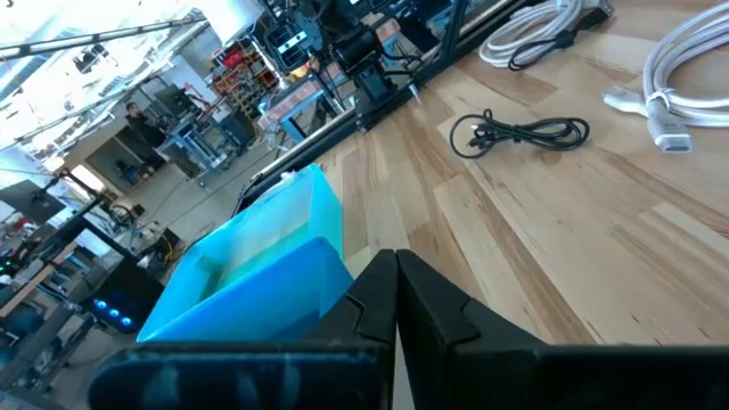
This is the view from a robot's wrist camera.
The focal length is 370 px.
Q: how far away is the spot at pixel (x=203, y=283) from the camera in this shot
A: About 0.508 metres.
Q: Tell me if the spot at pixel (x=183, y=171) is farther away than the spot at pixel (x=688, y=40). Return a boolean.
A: True
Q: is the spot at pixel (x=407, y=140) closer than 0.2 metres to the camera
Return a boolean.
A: False
